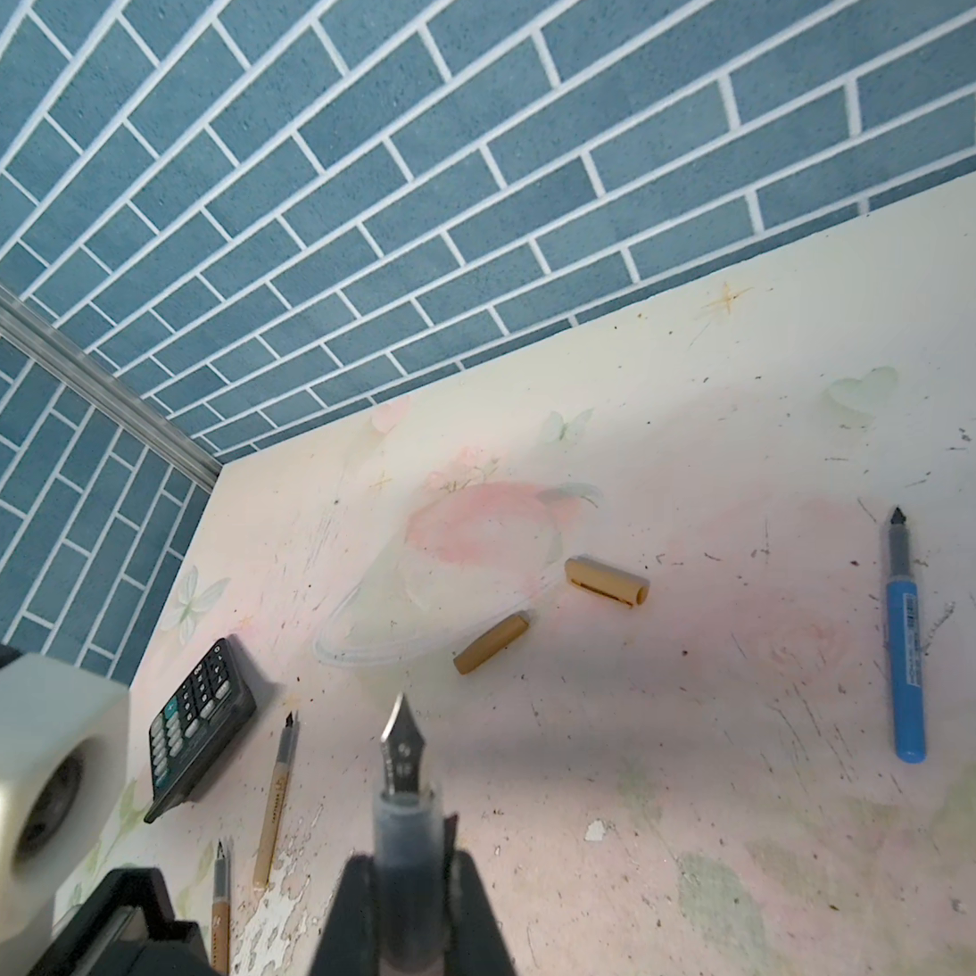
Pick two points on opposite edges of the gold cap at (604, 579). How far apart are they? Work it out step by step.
Real span ≈ 5.8 cm
Endpoints: (564, 565), (647, 595)
Span in pixels = √((647 - 564)² + (595 - 565)²) = 88 px
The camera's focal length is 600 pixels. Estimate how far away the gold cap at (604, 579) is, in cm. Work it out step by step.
Distance from the camera = focal length × real span / span in pixels = 600 × 5.8 / 88 = 39.5 cm
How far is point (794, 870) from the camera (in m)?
0.27
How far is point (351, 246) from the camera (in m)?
0.55
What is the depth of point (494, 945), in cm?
7.2
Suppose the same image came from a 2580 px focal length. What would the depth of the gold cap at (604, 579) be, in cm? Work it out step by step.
Distance from the camera = focal length × real span / span in pixels = 2580 × 5.8 / 88 = 170.0 cm
